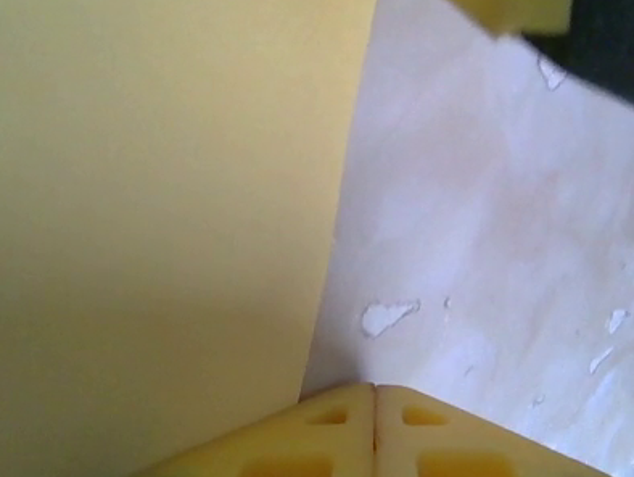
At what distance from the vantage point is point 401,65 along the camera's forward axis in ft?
0.266

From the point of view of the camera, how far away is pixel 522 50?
0.314ft

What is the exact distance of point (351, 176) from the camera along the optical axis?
0.081 metres

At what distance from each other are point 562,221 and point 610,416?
73 millimetres

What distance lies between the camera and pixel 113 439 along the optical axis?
0.072 meters

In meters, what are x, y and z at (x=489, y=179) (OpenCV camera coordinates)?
(0.028, -0.009, 0.100)

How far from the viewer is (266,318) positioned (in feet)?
0.262

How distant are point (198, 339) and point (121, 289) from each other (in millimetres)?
12

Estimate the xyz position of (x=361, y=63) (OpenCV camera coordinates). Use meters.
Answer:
(0.005, -0.022, 0.077)

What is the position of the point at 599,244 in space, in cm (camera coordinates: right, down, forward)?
(6.0, 0.1, 13.1)

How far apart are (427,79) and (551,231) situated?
1.88 inches

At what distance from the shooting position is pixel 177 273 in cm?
7.0

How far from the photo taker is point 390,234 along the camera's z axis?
0.293 ft

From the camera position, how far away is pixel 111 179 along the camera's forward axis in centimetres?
6.2

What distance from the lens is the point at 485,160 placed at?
0.322ft

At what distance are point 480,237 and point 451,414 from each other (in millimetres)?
33

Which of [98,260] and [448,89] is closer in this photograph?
[98,260]

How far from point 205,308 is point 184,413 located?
0.042 feet
